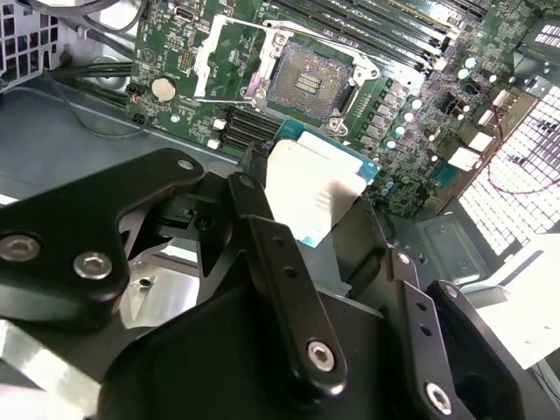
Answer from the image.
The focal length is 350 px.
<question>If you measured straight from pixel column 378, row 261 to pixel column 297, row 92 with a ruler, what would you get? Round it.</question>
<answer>About 8in</answer>
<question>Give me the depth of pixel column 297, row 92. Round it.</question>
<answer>About 12in</answer>
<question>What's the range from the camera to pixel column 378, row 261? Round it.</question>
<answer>About 5in</answer>
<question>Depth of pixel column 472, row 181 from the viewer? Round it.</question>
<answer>About 12in</answer>
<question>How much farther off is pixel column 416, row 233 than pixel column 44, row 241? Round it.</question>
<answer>About 10in</answer>
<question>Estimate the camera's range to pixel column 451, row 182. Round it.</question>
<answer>About 13in</answer>
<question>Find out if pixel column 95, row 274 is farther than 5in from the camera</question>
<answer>No</answer>
